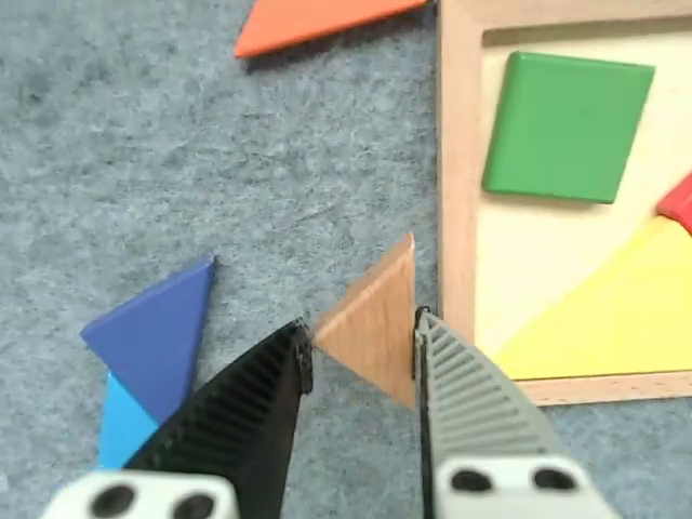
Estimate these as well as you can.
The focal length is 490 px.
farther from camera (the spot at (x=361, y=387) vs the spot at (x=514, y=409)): The spot at (x=361, y=387).
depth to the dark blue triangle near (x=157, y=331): 15 cm.
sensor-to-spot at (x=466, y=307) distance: 15 cm.
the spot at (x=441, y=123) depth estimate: 13 cm.
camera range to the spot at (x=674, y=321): 15 cm.
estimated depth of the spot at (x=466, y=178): 13 cm.
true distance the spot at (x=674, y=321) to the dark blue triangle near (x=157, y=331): 15 cm.
